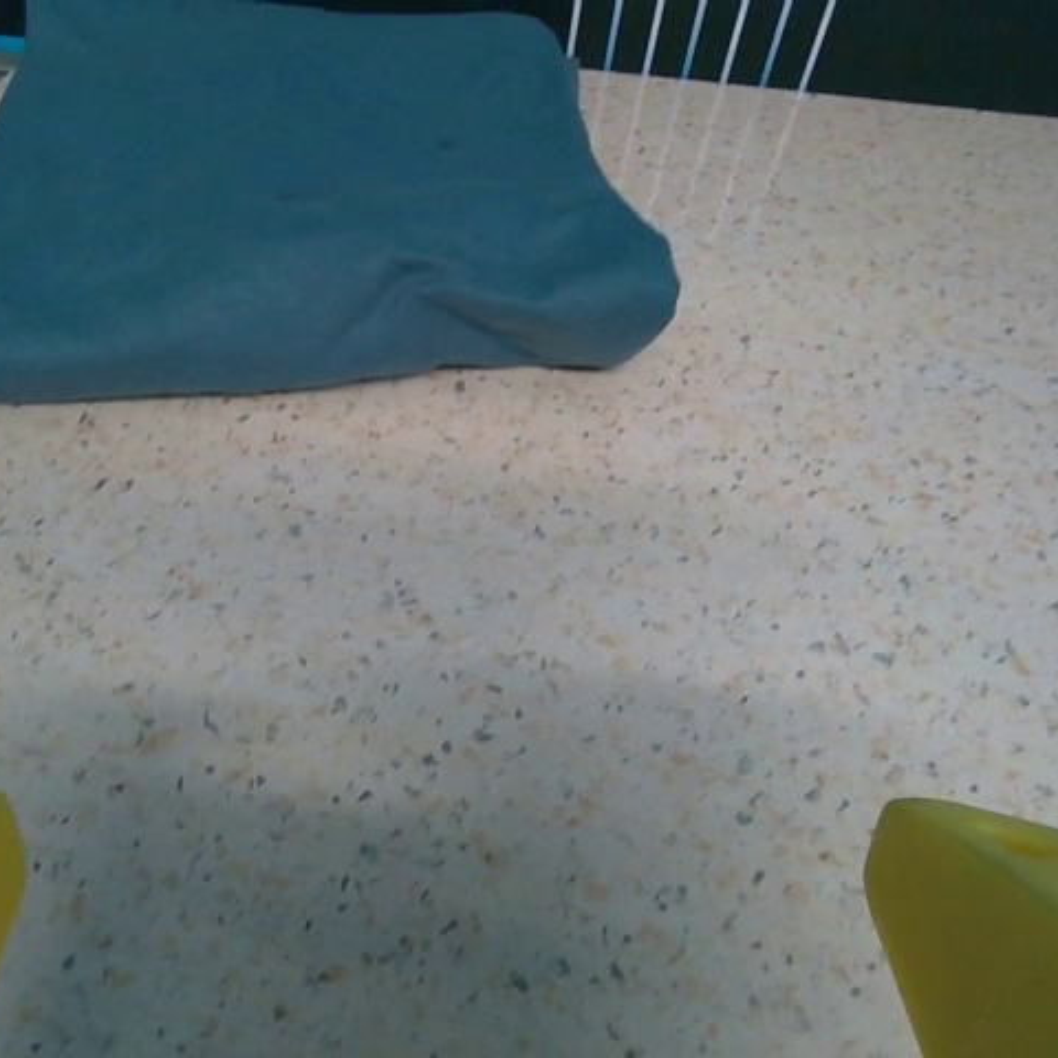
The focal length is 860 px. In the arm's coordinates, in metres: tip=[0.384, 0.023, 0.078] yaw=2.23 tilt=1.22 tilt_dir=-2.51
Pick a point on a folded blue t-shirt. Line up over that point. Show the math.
Folded blue t-shirt: at (256, 221)
Where the gripper would land: (415, 1007)
Offset right in the image ≈ -0.051 m
Offset up in the image ≈ 0.194 m
Image right, in the arm's axes = (cos(yaw), sin(yaw)) = (cos(2.23), sin(2.23)) = (-0.612, 0.790)
Image up, in the arm's axes = (-sin(yaw), cos(yaw)) = (-0.790, -0.612)
Move = offset right · image right + offset up · image up = -0.051 · (-0.612, 0.790) + 0.194 · (-0.790, -0.612) = (-0.122, -0.159) m
Target = tip + move = (0.384, 0.023) + (-0.122, -0.159) = (0.262, -0.136) m
Length of the move = √((-0.122)² + (-0.159)²) = 0.200 m
Lined up before moving (within 0.02 m)? 0.200 ≥ 0.02, so no
